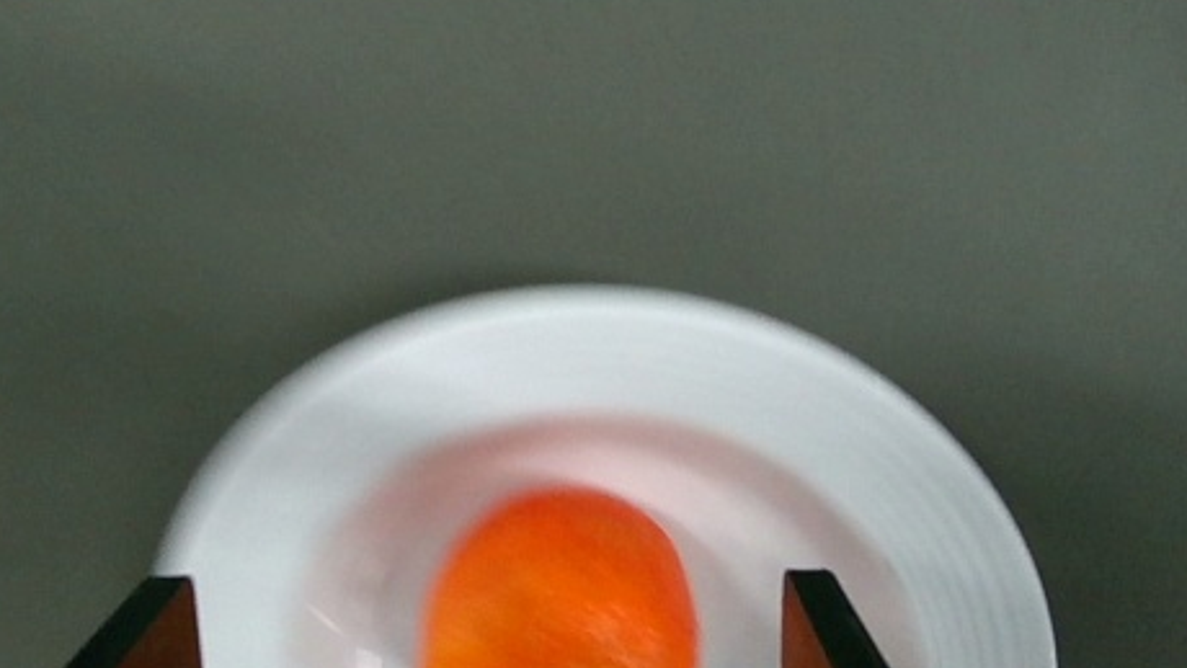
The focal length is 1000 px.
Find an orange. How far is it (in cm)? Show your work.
Location: (558, 622)
Edges: (424, 643), (698, 643)
Apparent size = 698 − 424 = 274 px
True size ≈ 6.0 cm
Distance from the camera = focal length × true size / apparent size = 1000 × 6.0 / 274 = 21.9 cm
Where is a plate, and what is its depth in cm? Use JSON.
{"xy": [765, 444], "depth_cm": 23.2}
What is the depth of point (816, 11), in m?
0.229
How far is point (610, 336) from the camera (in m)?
0.223
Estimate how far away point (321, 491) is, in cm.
23.4
